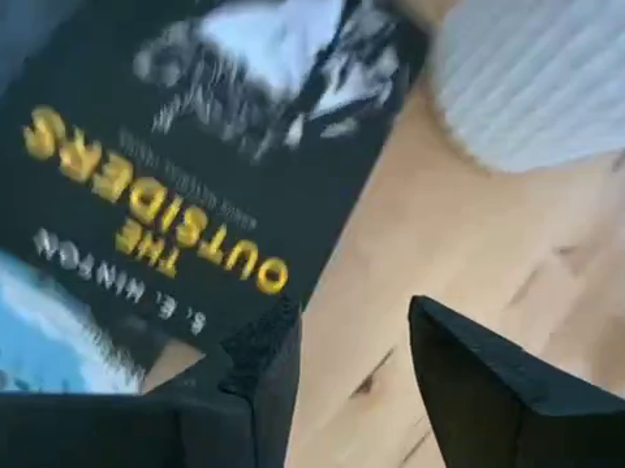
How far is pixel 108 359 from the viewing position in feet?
0.56

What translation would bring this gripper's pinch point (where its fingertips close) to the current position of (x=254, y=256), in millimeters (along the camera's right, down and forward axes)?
(-36, -9, 94)

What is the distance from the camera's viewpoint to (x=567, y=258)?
31.3 centimetres

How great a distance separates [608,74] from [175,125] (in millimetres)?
194

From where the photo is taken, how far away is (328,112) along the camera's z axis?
22.8 centimetres

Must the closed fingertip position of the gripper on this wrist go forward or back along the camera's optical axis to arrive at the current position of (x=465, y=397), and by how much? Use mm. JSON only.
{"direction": "back", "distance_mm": 42}

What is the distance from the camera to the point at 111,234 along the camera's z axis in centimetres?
17.6

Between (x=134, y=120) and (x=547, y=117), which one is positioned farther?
(x=547, y=117)

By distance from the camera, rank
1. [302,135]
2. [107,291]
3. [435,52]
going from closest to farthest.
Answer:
[107,291] → [302,135] → [435,52]

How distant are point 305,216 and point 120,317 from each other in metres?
0.10

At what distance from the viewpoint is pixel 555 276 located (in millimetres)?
306

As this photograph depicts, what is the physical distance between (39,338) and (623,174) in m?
0.42

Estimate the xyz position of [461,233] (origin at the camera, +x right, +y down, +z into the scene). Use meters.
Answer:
(0.095, 0.000, 0.270)

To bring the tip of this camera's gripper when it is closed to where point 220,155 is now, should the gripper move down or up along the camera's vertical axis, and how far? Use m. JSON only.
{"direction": "up", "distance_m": 0.058}

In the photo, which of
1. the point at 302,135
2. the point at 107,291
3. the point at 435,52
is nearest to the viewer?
the point at 107,291

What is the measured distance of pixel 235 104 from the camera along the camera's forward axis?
8.06 inches

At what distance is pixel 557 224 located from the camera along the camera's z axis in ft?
1.02

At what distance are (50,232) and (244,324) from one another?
9.1 cm

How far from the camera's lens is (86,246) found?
171mm

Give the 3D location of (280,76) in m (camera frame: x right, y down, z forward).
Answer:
(-0.017, -0.082, 0.218)

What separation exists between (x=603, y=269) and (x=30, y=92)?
0.39 meters

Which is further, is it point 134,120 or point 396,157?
point 396,157

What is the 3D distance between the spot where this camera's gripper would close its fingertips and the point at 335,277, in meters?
0.12

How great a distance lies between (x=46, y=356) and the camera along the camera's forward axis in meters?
0.16

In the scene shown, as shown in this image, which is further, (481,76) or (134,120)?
(481,76)

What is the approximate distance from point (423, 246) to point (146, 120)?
168 mm

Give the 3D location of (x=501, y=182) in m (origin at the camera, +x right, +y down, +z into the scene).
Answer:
(0.129, -0.035, 0.290)
